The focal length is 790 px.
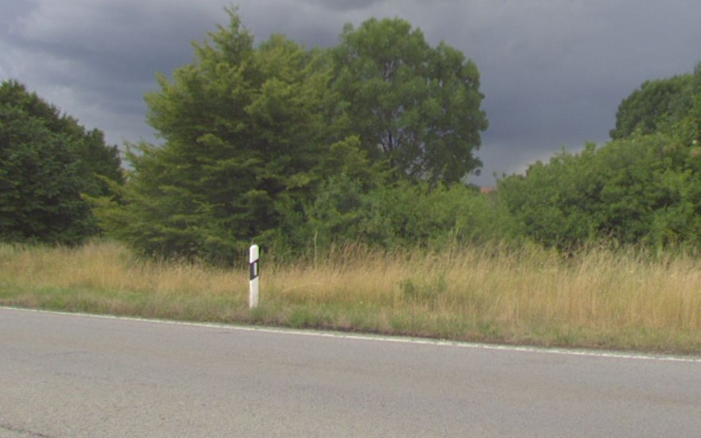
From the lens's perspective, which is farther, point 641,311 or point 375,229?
point 375,229

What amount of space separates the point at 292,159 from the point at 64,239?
17.4 meters

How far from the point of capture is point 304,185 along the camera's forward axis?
19.3 meters

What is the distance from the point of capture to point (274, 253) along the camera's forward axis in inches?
753

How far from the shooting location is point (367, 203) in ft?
65.6

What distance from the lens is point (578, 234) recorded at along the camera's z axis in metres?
20.3

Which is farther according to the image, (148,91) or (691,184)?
(148,91)

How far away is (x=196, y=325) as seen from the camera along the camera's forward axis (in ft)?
36.5

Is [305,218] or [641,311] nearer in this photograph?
[641,311]

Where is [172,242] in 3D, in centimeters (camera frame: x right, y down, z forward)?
(-456, 57, 2078)

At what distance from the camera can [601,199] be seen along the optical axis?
2133cm

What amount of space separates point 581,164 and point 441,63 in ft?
21.4

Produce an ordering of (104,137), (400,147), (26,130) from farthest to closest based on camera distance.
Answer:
(104,137), (26,130), (400,147)

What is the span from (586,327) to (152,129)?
13889 mm

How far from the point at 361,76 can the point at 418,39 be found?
261 centimetres

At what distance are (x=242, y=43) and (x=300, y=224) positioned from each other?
16.8 ft

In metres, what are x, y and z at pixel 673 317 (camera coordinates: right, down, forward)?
(4.54, 1.35, 10.96)

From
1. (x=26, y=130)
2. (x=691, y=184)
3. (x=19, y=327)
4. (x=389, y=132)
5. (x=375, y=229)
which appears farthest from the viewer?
(x=26, y=130)

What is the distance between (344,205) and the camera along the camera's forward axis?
20.5 m

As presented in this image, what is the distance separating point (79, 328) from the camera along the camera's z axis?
10.9 meters

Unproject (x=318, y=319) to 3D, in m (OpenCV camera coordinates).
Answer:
(-0.41, 1.28, 10.59)

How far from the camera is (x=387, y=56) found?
1034 inches

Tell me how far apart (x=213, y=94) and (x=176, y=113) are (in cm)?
144
